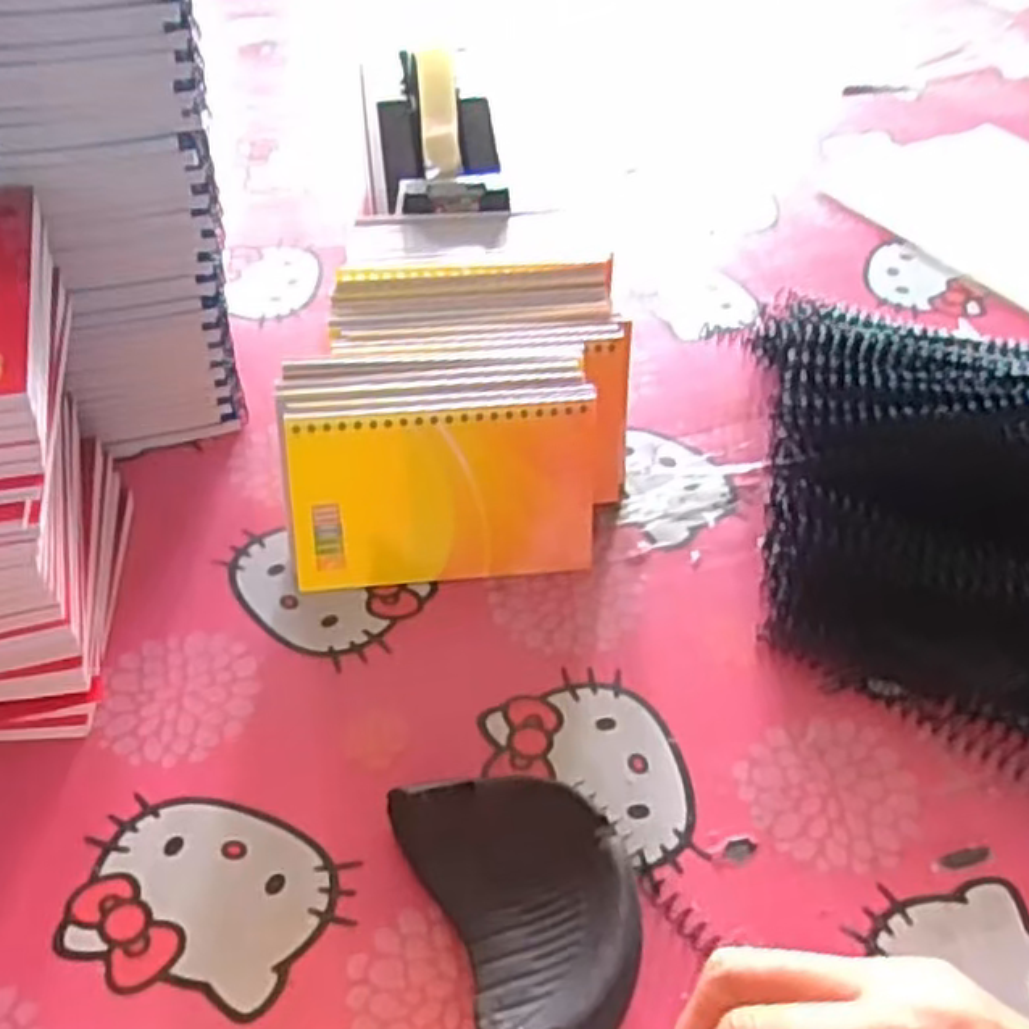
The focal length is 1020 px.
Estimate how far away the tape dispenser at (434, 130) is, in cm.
55.6
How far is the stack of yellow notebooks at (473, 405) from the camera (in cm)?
47.1
